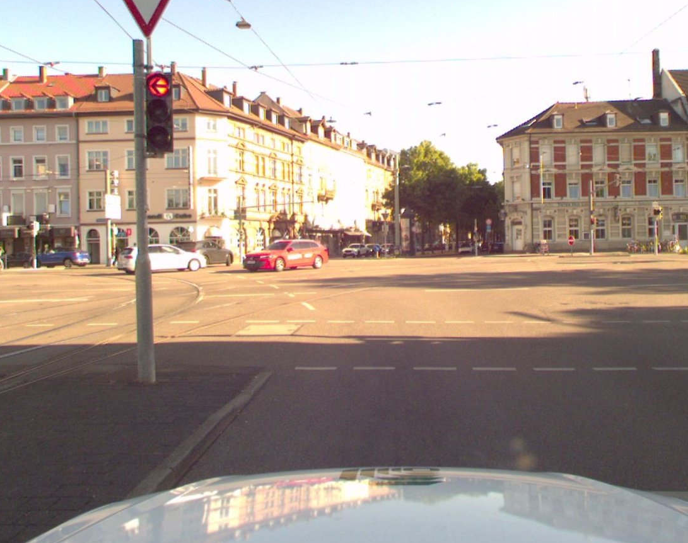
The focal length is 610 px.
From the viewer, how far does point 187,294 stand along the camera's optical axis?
17237mm

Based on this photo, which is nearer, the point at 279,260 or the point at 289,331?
the point at 289,331

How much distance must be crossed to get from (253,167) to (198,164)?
25.8 feet

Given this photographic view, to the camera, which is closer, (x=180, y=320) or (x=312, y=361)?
(x=312, y=361)

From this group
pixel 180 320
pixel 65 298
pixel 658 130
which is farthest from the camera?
pixel 658 130

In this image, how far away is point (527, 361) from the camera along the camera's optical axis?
24.0ft

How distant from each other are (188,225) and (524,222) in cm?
3177

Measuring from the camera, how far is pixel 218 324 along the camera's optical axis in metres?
10.8

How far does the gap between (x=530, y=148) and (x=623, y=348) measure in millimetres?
51389

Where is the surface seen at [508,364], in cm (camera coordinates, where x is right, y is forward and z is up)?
(197, 720, -108)

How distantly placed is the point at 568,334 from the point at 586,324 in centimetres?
109

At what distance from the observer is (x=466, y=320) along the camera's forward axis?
1085cm

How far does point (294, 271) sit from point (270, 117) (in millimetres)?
47662

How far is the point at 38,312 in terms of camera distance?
540 inches

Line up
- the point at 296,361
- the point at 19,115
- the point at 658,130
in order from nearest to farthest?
the point at 296,361 < the point at 658,130 < the point at 19,115

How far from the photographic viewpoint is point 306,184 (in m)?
77.3

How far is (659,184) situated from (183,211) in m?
45.0

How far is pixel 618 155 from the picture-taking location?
55.3 metres

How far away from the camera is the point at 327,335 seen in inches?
372

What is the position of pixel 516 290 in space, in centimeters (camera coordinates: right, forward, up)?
(476, 1644, -47)

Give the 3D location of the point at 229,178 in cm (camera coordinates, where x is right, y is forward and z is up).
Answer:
(-1106, 6076, 917)

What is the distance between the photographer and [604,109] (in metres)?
58.4

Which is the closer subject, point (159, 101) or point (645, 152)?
point (159, 101)
